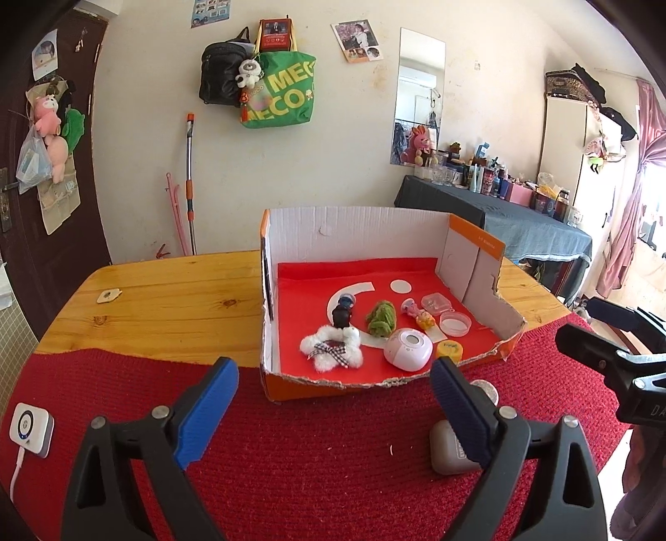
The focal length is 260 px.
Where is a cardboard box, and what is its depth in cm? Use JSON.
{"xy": [313, 233], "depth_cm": 34.4}
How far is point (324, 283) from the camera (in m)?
0.364
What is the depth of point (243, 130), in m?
1.012
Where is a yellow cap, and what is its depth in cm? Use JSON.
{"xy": [447, 348], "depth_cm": 24.2}
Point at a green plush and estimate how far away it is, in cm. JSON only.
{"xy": [382, 320], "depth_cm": 26.8}
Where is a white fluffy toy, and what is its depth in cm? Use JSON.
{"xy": [331, 348], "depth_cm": 23.4}
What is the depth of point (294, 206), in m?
1.298
